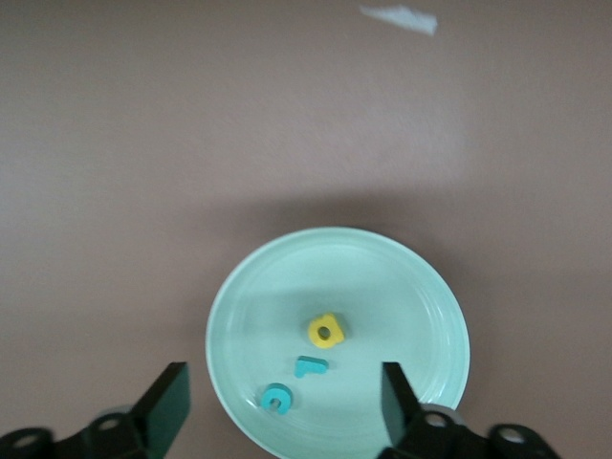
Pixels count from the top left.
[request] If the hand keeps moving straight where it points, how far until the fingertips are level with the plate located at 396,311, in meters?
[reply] In the gripper's forward direction, the gap from the tips to the plate located at 396,311 measures 0.117 m.
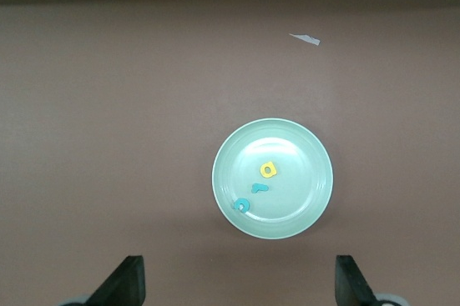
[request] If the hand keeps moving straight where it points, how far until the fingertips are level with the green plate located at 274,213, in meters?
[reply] In the gripper's forward direction, the gap from the tips to the green plate located at 274,213 measures 0.371 m.
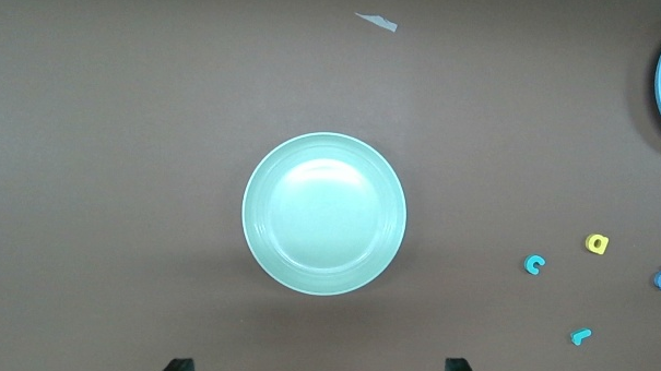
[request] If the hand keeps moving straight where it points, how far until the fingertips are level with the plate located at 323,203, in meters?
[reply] In the gripper's forward direction, the gap from the tips to the plate located at 323,203 measures 0.368 m.
